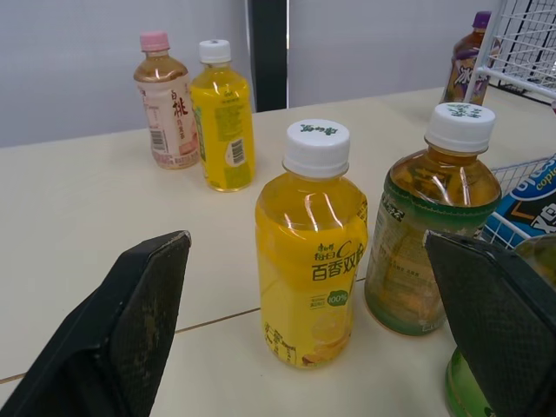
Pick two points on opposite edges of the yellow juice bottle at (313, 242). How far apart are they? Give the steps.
Real size ≈ 5.8 cm
Edge pixels: (256, 245), (367, 241)
Size in pixels = √((367 - 256)² + (245 - 241)²) = 111 px
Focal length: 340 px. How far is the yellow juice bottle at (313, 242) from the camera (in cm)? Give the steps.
Distance = focal length · real size / size in pixels = 340 · 5.8 / 111 = 17.8 cm
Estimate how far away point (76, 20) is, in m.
0.590
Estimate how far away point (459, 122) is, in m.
0.168
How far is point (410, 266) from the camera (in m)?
0.210
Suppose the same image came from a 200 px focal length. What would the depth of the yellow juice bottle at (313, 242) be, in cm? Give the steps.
Distance = focal length · real size / size in pixels = 200 · 5.8 / 111 = 10.5 cm
